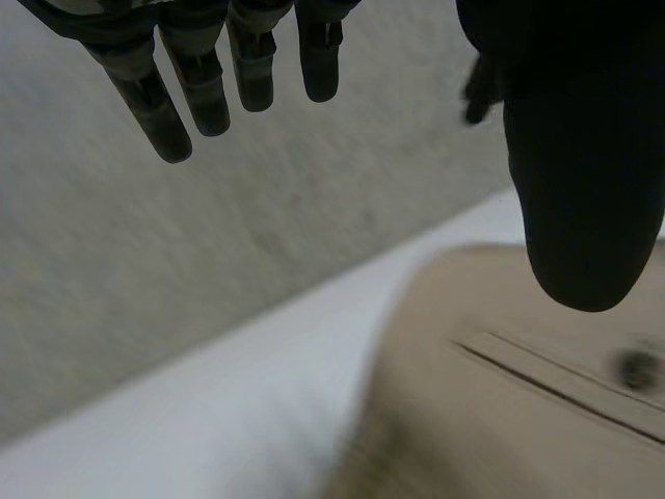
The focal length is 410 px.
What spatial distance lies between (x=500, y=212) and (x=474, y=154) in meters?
0.15

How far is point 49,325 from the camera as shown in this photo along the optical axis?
0.53m

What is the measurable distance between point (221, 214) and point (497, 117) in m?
0.59

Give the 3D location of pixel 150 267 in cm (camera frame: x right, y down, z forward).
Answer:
(-26.0, 2.1, 57.7)

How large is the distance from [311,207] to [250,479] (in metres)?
0.42

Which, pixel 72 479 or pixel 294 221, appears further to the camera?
pixel 294 221

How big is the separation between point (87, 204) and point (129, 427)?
0.959 feet

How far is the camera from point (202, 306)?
0.61 m

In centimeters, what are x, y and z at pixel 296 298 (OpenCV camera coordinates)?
(-6.0, 7.4, 66.1)

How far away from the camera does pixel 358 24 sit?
68.7cm

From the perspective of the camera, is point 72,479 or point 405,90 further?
point 405,90

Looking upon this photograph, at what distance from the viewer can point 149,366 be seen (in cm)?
58.5

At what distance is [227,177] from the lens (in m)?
0.61

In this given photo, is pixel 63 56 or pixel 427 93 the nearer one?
pixel 63 56

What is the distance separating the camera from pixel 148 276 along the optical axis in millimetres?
577

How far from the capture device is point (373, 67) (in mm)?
703

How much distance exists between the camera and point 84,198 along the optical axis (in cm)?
53.9
